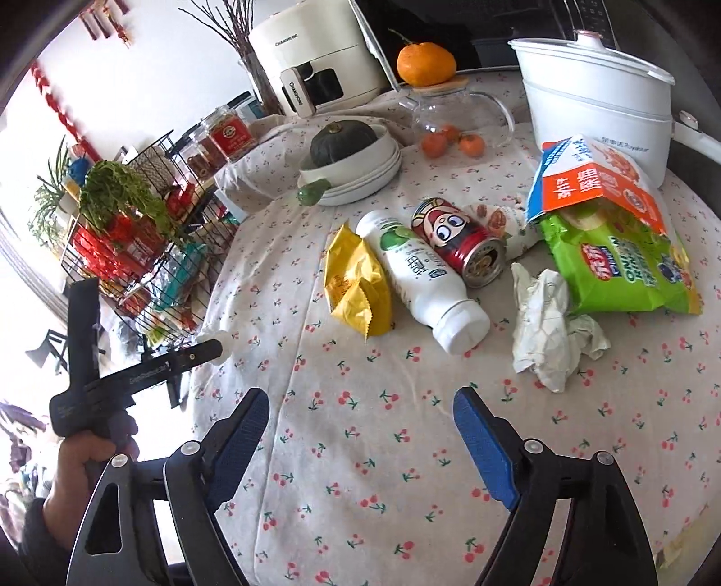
Operator: Give me the depth of pixel (334, 267).
Robot: 254 mm
Operator: pixel (590, 370) further than 85 mm from cam
Robot: yes
Operator: Give me the depth of pixel (309, 362).
Robot: 254 mm
